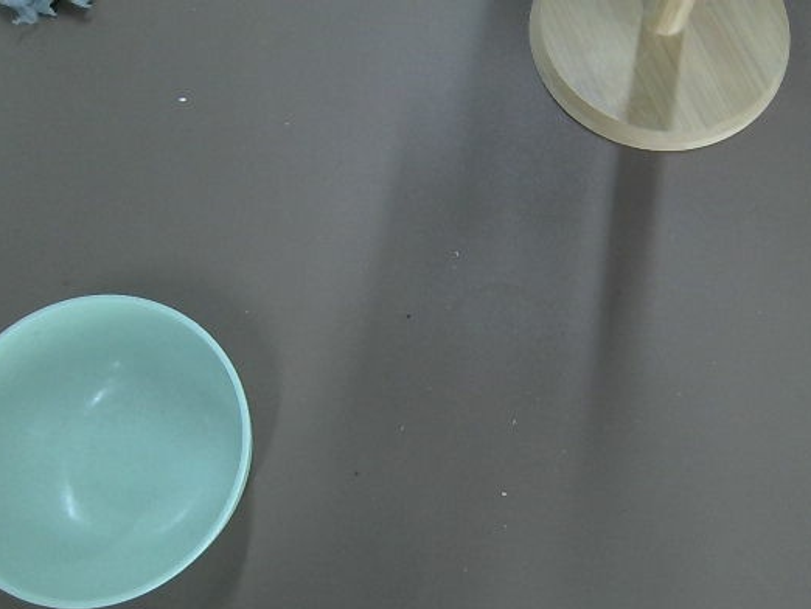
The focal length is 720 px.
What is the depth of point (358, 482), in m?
0.364
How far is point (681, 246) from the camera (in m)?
0.395
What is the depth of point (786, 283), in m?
0.391
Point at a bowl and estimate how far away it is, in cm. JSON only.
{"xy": [106, 438], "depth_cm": 35.9}
